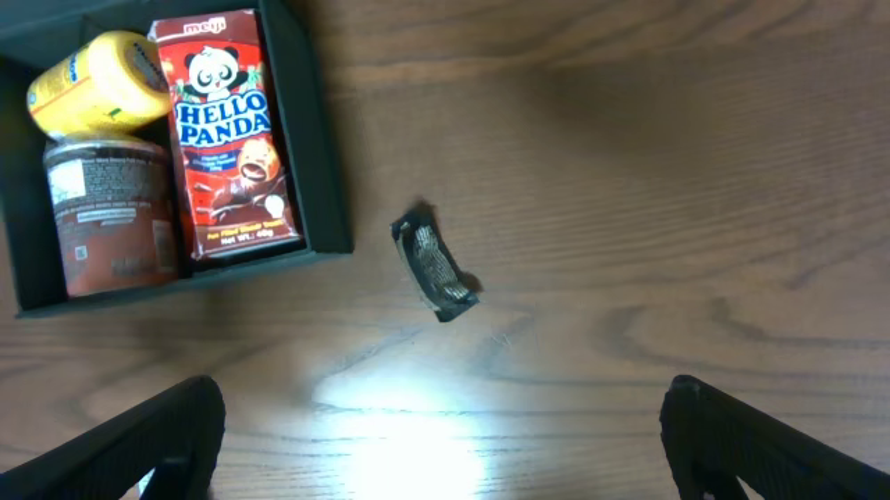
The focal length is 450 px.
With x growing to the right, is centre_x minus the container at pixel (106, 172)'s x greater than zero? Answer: yes
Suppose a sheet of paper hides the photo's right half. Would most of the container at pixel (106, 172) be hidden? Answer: no
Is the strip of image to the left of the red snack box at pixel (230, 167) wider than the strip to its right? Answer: no
